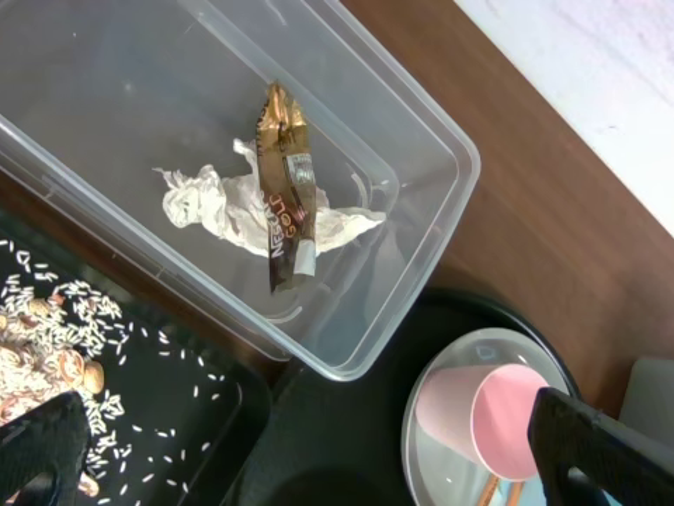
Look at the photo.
- offset fingertips→the tray at 209,426, gripper frame, all three axes
- 7.1 cm to the left / 17.2 cm down / 15.8 cm forward.
